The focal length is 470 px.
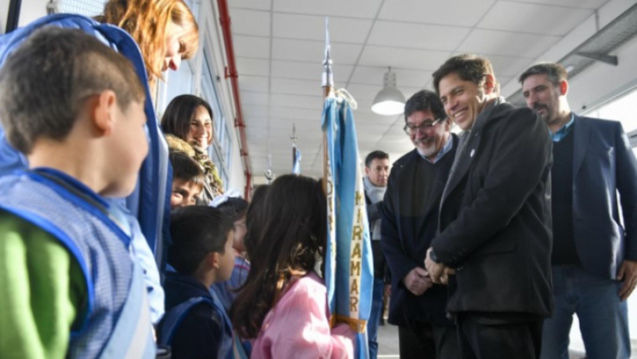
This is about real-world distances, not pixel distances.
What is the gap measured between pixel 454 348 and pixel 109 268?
1.41 m

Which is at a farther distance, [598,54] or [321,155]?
[321,155]

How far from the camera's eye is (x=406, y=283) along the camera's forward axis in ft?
5.84

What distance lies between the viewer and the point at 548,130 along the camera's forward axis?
146 centimetres

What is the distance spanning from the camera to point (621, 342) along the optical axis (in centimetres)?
158

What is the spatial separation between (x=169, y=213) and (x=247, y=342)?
40 centimetres

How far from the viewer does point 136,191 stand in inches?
32.5

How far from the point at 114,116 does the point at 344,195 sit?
0.63m

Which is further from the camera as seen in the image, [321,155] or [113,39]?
[321,155]

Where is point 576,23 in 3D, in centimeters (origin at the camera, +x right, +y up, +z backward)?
(228, 138, -418)

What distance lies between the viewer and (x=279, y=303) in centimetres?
100

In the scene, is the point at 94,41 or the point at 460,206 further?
the point at 460,206

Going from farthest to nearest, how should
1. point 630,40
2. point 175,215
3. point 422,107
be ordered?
point 630,40, point 422,107, point 175,215

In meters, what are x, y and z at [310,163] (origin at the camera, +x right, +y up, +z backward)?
(-0.16, 0.34, -9.80)

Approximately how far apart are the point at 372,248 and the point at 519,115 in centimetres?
168

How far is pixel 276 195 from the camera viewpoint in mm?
1134

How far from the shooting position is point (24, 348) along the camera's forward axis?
46 cm

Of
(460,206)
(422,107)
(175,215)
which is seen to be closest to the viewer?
(175,215)

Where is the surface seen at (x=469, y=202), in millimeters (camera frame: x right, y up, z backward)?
(466, -71, -1452)

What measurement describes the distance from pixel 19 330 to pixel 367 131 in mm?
7097

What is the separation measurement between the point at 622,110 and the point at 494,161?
370 centimetres

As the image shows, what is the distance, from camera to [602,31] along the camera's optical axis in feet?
11.9

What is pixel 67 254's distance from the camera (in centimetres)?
50
